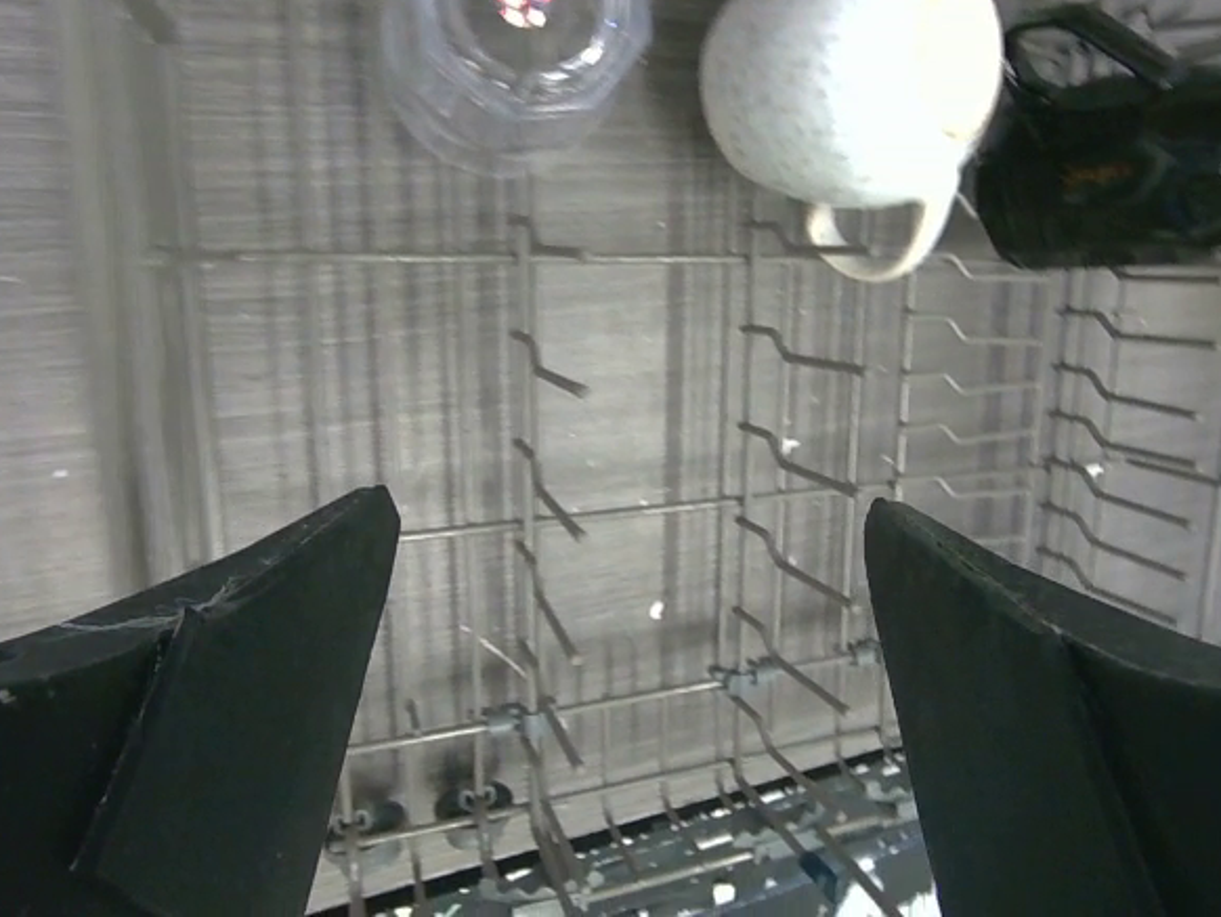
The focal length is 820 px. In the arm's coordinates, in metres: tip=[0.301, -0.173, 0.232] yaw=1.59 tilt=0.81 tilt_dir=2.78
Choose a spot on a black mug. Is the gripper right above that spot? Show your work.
Black mug: pixel (1169, 160)
Going straight down, the gripper lands at: (445, 385)
Offset right in the image ≈ 0.246 m
Offset up in the image ≈ 0.093 m
Image right, in the arm's axes = (cos(yaw), sin(yaw)) = (cos(1.59), sin(1.59)) = (-0.019, 1.000)
Image up, in the arm's axes = (-sin(yaw), cos(yaw)) = (-1.000, -0.019)
Move = offset right × image right + offset up × image up = 0.246 × (-0.019, 1.000) + 0.093 × (-1.000, -0.019) = (-0.098, 0.244) m
Target = tip + move = (0.301, -0.173) + (-0.098, 0.244) = (0.203, 0.071) m
Length of the move = √((-0.098)² + 0.244²) = 0.263 m
Lined up (within 0.02 m)? 0.263 ≥ 0.02, so no
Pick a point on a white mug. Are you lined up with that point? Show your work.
White mug: pixel (852, 68)
Going straight down, the gripper lands at: (445, 385)
Offset right in the image ≈ 0.108 m
Offset up in the image ≈ 0.111 m
Image right, in the arm's axes = (cos(yaw), sin(yaw)) = (cos(1.59), sin(1.59)) = (-0.019, 1.000)
Image up, in the arm's axes = (-sin(yaw), cos(yaw)) = (-1.000, -0.019)
Move = offset right × image right + offset up × image up = 0.108 × (-0.019, 1.000) + 0.111 × (-1.000, -0.019) = (-0.113, 0.106) m
Target = tip + move = (0.301, -0.173) + (-0.113, 0.106) = (0.188, -0.067) m
Length of the move = √((-0.113)² + 0.106²) = 0.155 m
Lined up (within 0.02 m)? 0.155 ≥ 0.02, so no
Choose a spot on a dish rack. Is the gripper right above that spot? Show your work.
Dish rack: pixel (632, 418)
Going straight down, the gripper lands at: (445, 385)
Offset right in the image ≈ 0.086 m
Offset up in the image ≈ -0.018 m
Image right, in the arm's axes = (cos(yaw), sin(yaw)) = (cos(1.59), sin(1.59)) = (-0.019, 1.000)
Image up, in the arm's axes = (-sin(yaw), cos(yaw)) = (-1.000, -0.019)
Move = offset right × image right + offset up × image up = 0.086 × (-0.019, 1.000) + (-0.018) × (-1.000, -0.019) = (0.016, 0.086) m
Target = tip + move = (0.301, -0.173) + (0.016, 0.086) = (0.317, -0.087) m
Length of the move = √(0.016² + 0.086²) = 0.087 m
Lined up (within 0.02 m)? 0.087 ≥ 0.02, so no
